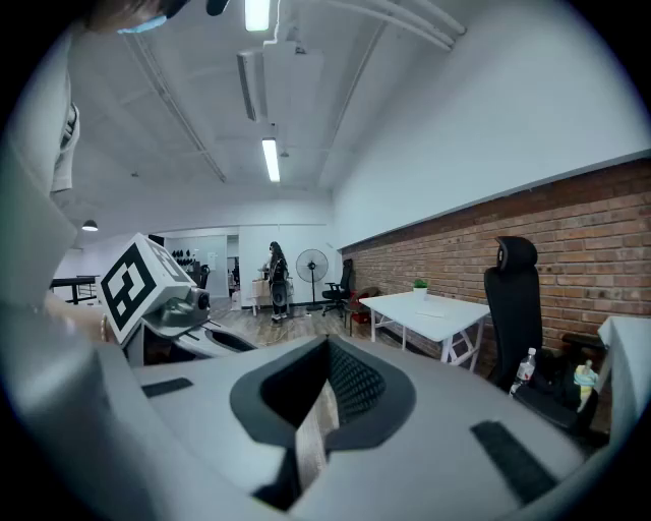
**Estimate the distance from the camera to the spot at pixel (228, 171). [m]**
Around 3.23 m.

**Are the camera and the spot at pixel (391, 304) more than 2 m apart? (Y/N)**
N.

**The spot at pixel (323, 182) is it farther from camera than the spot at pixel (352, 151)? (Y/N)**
Y.

